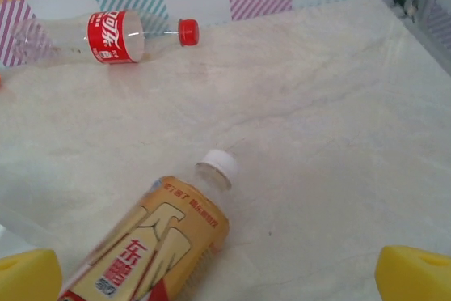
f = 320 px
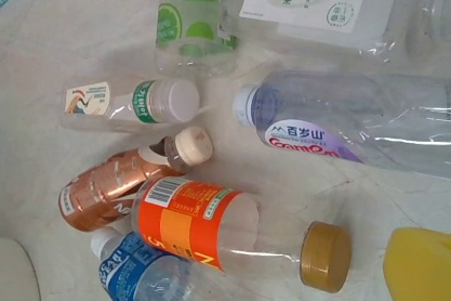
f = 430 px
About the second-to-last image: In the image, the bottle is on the left.
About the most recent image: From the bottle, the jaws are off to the right as seen in the photo.
